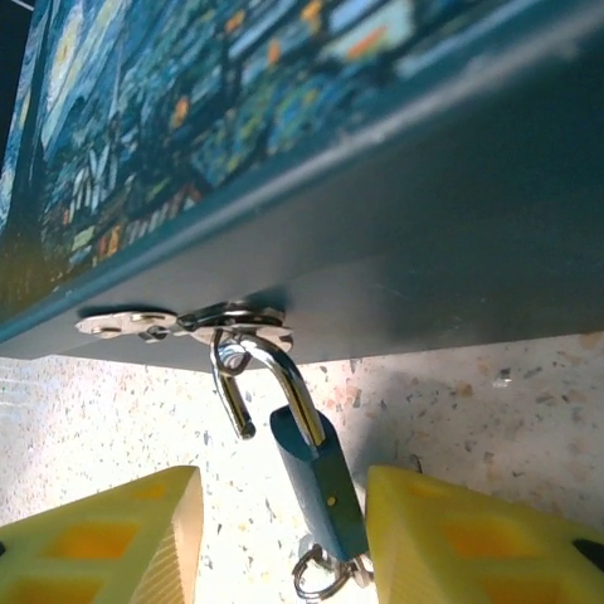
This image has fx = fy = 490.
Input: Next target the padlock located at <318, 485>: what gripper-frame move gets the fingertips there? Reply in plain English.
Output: Looks like 7 millimetres right, 3 millimetres up and 1 millimetre back.
